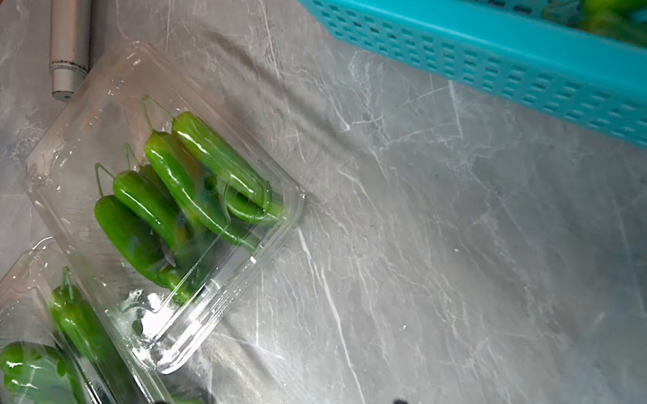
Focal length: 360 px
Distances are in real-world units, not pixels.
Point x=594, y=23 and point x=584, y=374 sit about 16.6 cm from each other.
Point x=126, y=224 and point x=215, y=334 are 9.5 cm apart.
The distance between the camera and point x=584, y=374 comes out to 19.9 cm.
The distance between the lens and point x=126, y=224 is 22.7 cm.
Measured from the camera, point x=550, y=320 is 20.7 cm away.
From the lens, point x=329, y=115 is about 25.9 cm away.
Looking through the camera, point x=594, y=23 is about 20.5 cm away.
